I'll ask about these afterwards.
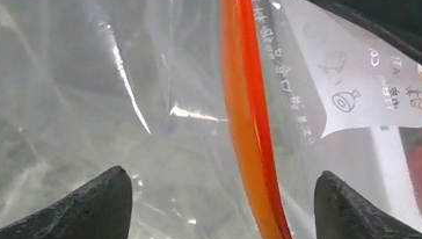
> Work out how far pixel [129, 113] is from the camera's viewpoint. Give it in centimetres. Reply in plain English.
Depth: 39.2 cm.
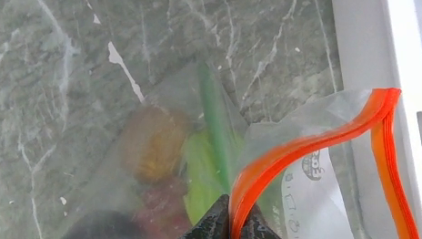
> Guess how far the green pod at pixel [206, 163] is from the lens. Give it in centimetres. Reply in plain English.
It's 35.9 cm away.
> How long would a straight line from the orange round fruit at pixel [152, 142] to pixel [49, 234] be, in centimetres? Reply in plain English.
About 11.3 cm apart.
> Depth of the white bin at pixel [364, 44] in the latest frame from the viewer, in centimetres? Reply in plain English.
Looks like 32.9 cm.
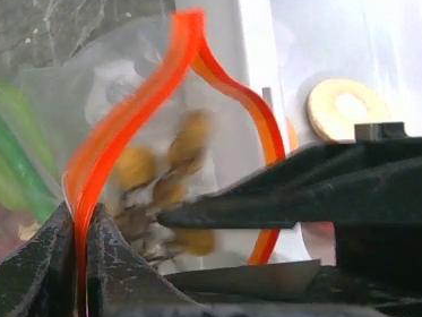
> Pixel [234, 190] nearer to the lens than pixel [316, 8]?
yes
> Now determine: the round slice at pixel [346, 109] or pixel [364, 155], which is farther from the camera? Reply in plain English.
The round slice at pixel [346, 109].
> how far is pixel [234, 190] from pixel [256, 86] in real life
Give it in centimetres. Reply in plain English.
Straight line: 11.4 cm.
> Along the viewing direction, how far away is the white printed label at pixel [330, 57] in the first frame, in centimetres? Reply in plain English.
18.1 cm from the camera.
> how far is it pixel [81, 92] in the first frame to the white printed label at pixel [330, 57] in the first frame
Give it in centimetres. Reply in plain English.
roughly 24.6 cm
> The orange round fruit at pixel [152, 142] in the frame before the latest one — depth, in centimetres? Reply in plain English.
35.9 cm, roughly.
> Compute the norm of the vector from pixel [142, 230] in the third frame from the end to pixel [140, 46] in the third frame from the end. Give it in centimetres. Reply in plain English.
Roughly 14.4 cm.
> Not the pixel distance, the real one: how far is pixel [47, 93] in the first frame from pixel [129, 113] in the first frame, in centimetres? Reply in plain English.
6.1 cm
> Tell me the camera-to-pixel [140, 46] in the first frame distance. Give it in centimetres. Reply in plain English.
It's roughly 40.8 cm from the lens.
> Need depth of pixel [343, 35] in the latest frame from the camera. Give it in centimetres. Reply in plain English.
It's about 53.6 cm away.
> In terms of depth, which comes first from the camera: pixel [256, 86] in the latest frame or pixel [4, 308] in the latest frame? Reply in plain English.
Pixel [4, 308] in the latest frame is the nearer one.
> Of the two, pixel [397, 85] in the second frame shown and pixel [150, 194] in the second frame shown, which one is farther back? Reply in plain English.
My answer is pixel [150, 194] in the second frame shown.
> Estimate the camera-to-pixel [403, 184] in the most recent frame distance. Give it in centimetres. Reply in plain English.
Depth: 14.8 cm.
